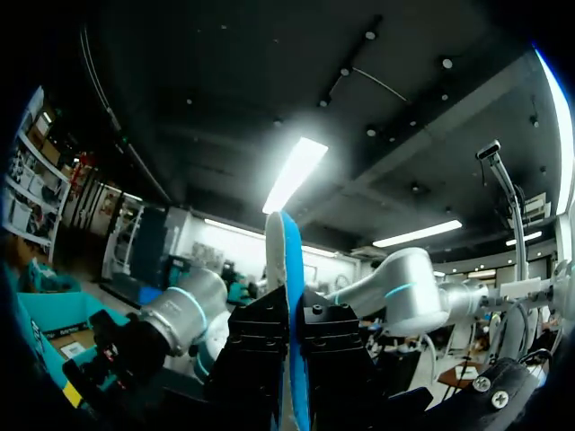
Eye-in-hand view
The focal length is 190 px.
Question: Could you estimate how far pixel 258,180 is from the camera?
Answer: It's about 363.8 cm away.

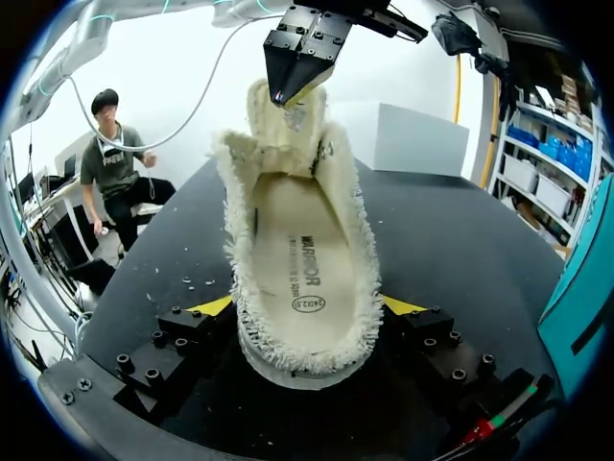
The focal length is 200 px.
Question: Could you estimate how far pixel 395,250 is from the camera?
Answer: It's about 17.8 cm away.

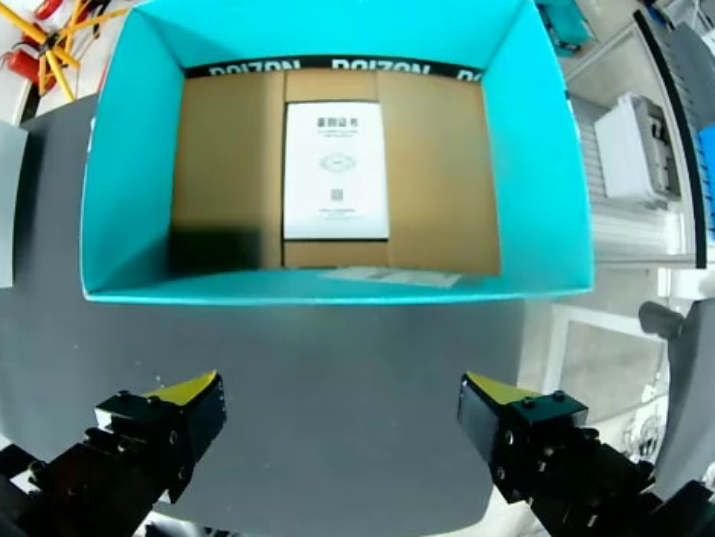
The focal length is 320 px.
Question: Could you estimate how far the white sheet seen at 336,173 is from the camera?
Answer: It's about 34.6 cm away.

